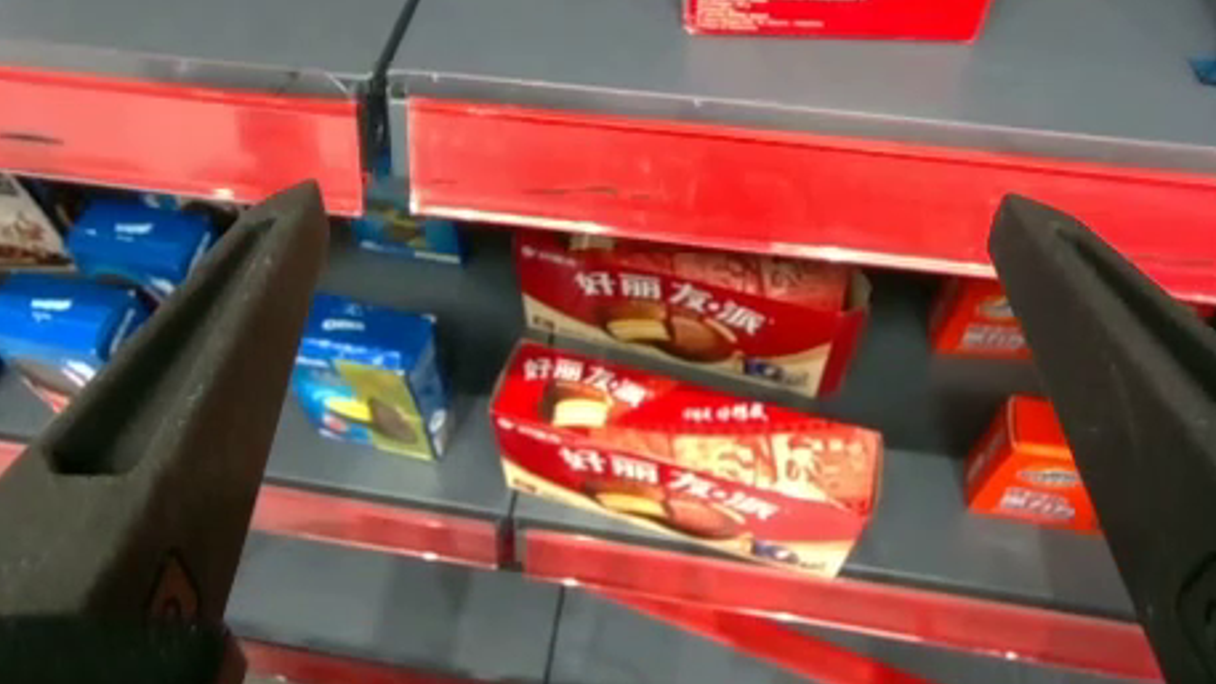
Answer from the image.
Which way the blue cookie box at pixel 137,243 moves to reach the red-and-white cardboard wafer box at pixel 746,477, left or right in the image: right.
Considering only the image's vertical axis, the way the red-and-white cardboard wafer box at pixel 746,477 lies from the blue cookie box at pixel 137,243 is down.
